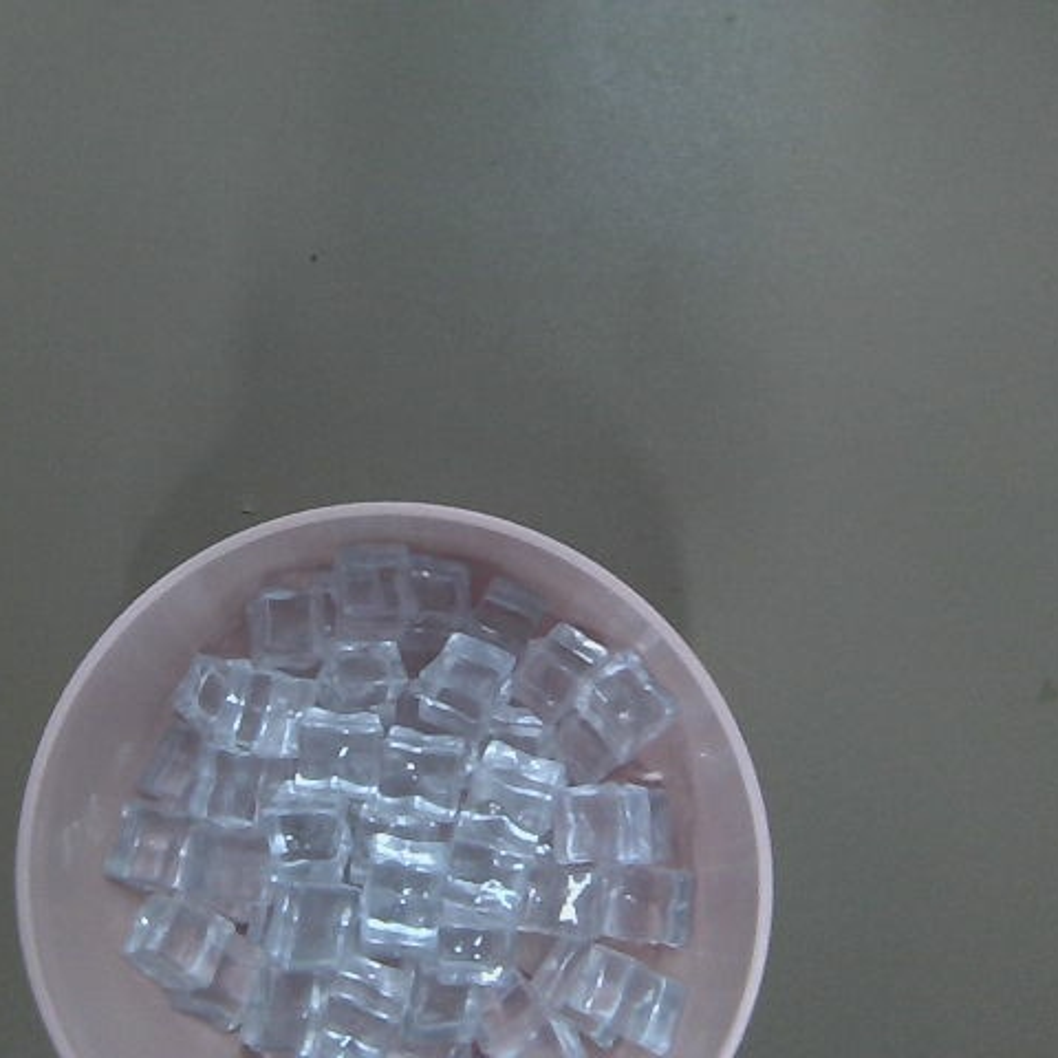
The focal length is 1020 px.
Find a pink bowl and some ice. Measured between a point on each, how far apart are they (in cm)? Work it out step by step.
Pink bowl: at (102, 1012), depth: about 28.5 cm
Ice: at (175, 946), depth: about 30.0 cm
Offset in the image plane: about 2.0 cm
Depth offset = 30.0 - 28.5 = 1.5 cm
Straight-line distance = sqrt(offset in the image plane^2 + depth offset^2) = sqrt(2.0^2 + 1.5^2) = 2.5 cm
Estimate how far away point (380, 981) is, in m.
0.300
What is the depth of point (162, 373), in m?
0.371
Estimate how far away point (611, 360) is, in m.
0.365
